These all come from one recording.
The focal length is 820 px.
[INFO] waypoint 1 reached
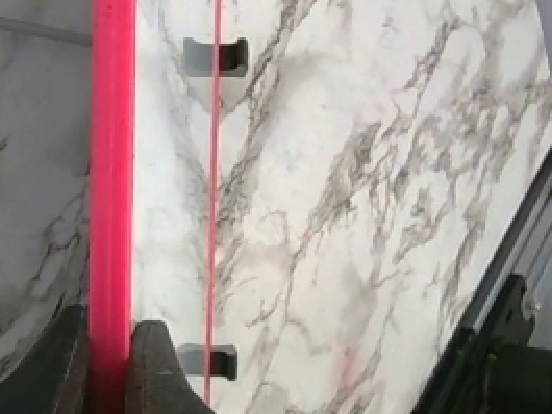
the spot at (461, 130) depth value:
67.6 centimetres
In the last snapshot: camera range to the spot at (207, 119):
42.5 centimetres
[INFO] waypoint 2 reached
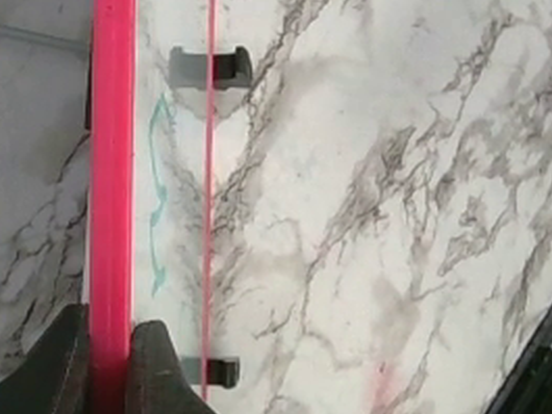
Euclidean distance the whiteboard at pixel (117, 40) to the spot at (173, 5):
28.6 centimetres
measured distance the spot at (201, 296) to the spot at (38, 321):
9.3 centimetres
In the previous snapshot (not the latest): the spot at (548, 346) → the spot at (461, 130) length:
29.6 centimetres
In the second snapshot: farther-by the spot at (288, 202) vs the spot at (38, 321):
11.3 centimetres
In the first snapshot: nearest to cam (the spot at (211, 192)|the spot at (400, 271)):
The spot at (211, 192)
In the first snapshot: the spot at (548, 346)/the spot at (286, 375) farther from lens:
The spot at (548, 346)
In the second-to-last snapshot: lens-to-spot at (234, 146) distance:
44.4 centimetres
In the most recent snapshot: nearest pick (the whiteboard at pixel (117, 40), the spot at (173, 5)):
The whiteboard at pixel (117, 40)
